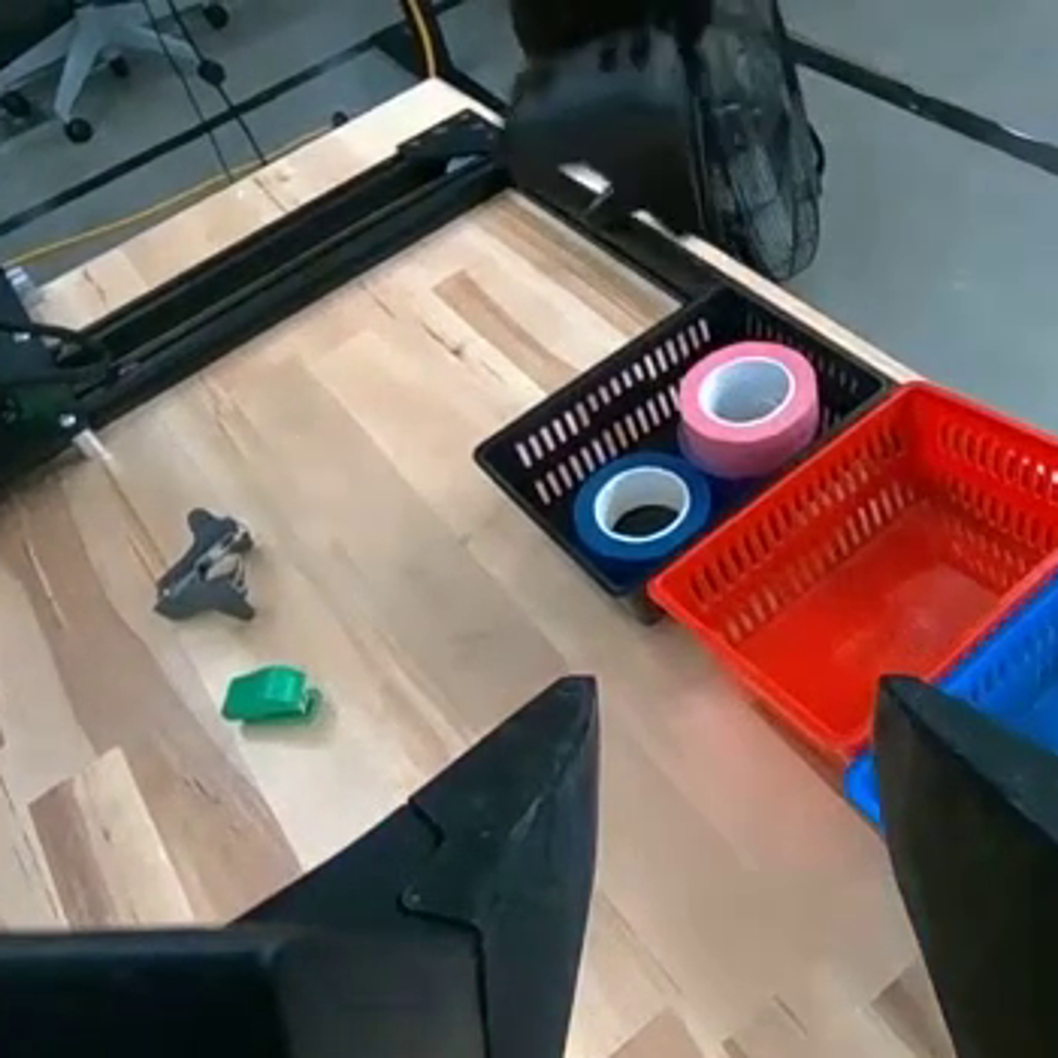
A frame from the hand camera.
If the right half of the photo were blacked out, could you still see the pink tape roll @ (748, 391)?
no
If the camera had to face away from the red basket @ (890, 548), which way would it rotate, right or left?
left
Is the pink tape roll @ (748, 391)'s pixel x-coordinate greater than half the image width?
yes
